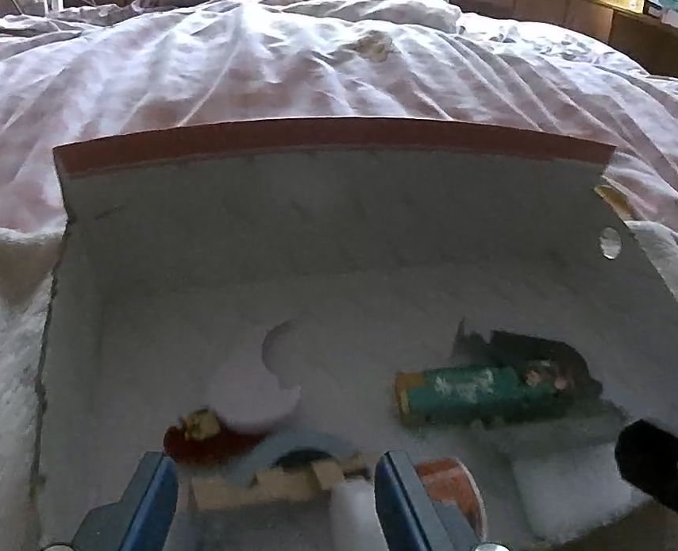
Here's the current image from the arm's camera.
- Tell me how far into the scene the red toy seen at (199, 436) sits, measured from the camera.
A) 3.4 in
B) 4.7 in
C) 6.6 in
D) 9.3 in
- C
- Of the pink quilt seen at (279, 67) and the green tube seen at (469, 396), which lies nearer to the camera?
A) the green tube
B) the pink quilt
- A
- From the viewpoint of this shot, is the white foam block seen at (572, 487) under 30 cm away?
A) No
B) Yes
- B
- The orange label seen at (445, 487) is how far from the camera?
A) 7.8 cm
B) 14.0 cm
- B
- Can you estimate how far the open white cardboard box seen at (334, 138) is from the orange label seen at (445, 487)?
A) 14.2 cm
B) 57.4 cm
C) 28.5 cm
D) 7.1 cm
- A
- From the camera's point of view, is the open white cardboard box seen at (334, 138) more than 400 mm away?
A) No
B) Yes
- A
